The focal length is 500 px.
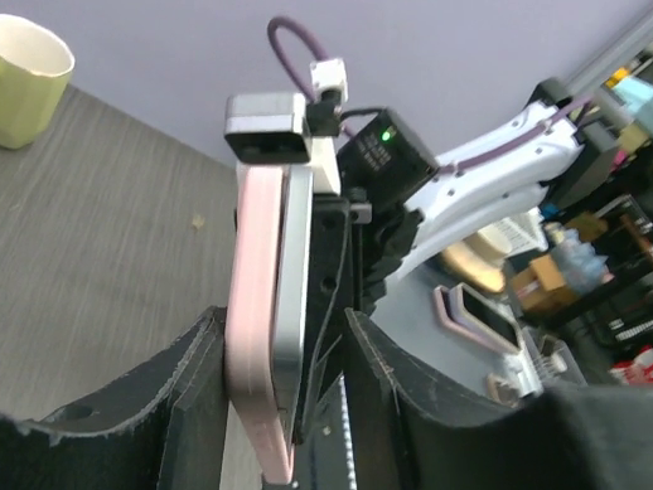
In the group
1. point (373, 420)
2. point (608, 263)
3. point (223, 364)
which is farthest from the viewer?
point (608, 263)

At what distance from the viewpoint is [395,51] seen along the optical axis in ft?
2.23

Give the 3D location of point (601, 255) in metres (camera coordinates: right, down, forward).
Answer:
(1.852, 0.069, 3.423)

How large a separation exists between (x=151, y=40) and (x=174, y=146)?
0.14 metres

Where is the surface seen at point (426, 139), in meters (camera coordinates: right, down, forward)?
(0.154, -0.164, 0.781)

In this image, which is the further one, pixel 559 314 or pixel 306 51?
pixel 559 314

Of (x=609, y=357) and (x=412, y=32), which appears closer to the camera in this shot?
(x=412, y=32)

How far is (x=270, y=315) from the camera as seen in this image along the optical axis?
0.412 feet

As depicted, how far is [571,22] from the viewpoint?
68.8 cm

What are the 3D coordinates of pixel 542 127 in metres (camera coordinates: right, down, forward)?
(0.193, -0.105, 0.454)

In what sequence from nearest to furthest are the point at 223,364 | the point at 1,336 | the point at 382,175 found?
1. the point at 223,364
2. the point at 382,175
3. the point at 1,336

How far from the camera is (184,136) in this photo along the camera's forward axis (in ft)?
2.38

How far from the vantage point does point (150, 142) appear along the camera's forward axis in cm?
66.3

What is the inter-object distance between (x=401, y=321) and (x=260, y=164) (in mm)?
537

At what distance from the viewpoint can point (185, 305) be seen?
1.730ft

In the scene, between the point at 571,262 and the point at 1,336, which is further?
the point at 571,262

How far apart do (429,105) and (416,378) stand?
27.81 inches

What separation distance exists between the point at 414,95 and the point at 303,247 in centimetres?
64.6

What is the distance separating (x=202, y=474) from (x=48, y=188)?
0.51 meters

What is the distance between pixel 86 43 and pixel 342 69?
502 millimetres

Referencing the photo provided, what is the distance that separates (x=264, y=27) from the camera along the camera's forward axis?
633 millimetres

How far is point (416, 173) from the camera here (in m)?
0.35

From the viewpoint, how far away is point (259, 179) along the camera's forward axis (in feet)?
0.46
